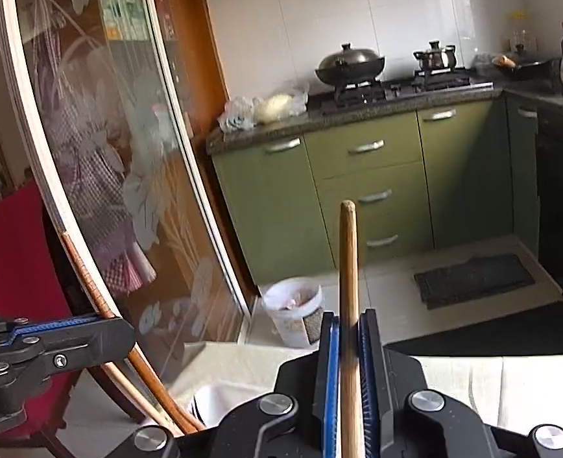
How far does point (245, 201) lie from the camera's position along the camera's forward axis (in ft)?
5.692

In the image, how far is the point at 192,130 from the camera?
158.1 cm

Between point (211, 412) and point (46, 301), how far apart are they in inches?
41.50

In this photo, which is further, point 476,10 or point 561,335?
point 476,10

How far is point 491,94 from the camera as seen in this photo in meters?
1.398

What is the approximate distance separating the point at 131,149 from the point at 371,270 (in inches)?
47.96

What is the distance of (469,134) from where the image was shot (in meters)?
1.493

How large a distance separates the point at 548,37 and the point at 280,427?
213.3 centimetres

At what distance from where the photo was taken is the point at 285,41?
192.1 centimetres

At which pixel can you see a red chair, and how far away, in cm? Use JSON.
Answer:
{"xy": [2, 269], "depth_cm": 84.2}

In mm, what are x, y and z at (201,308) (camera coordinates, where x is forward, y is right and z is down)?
(1369, -285, 275)

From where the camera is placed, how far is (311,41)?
1.907 metres

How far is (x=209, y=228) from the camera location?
1605 millimetres

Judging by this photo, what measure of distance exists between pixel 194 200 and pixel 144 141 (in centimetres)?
39.2

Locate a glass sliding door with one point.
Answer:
(87, 126)

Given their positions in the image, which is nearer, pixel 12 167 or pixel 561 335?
pixel 561 335

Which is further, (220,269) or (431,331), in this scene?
(220,269)

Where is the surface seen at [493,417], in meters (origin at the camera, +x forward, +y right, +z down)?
(0.312, 0.196, 0.183)

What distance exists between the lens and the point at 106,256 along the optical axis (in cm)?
90.1
